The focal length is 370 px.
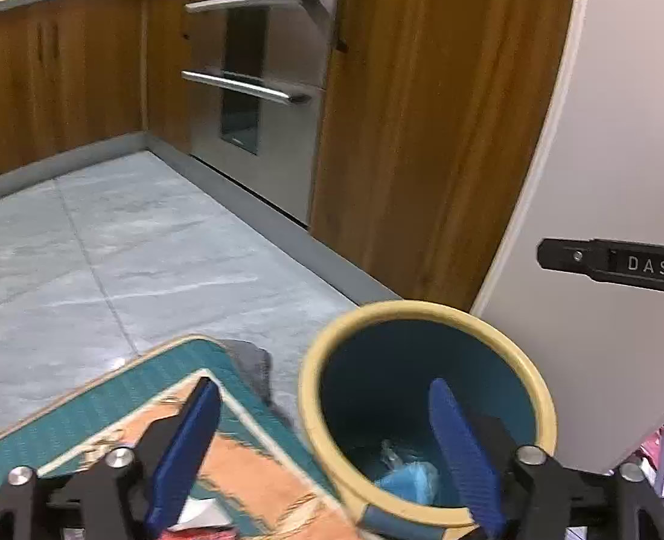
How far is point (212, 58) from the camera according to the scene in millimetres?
868

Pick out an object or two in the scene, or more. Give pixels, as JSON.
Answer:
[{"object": "bin", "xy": [423, 408]}]

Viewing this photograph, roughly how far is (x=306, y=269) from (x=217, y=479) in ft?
2.164

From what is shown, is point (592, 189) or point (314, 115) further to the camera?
point (314, 115)

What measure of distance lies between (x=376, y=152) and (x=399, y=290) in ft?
0.843

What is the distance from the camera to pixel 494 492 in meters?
0.064

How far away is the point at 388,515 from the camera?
0.740 ft

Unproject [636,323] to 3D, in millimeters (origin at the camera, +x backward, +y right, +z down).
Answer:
(-299, 331, 51)

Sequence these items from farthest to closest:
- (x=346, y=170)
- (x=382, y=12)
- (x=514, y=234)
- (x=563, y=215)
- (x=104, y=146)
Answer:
1. (x=104, y=146)
2. (x=346, y=170)
3. (x=382, y=12)
4. (x=514, y=234)
5. (x=563, y=215)

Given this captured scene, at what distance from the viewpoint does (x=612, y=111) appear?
25.5cm

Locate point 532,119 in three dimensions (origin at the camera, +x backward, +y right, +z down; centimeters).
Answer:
(-41.1, 26.4, -20.1)

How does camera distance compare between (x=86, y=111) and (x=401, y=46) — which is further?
(x=86, y=111)

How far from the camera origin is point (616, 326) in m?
0.319

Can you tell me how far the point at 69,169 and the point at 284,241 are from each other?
1.061 meters

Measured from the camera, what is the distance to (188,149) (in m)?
1.147

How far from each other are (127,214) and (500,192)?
100.6 centimetres

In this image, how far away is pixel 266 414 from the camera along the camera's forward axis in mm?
313

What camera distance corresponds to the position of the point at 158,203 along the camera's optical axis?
42.28 inches
